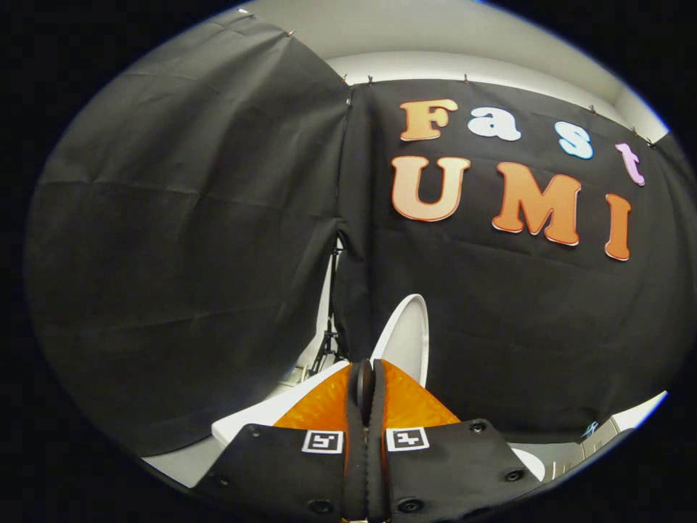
Q1. Depth estimate for pixel <335, 203>, please. [mm]
A1. That's 1103mm.

Q2. Distance from camera: which is greater, the dark stand located at <332, 320> or pixel <490, 194>?
A2. The dark stand located at <332, 320> lies farther out.

Q3. For this image, determine the depth of pixel <329, 109>. [mm]
A3. The depth is 841mm.

Q4. What's the z-distance of pixel <230, 279> from the camera? [mm]
A4. About 762mm.

Q5. how far away is the dark stand located at <332, 320> from pixel <230, 279>
[mm]
A5. Estimated: 798mm.

Q6. For the log: distance between pixel <329, 109> and pixel <490, 194>? [mm]
A6. ~819mm

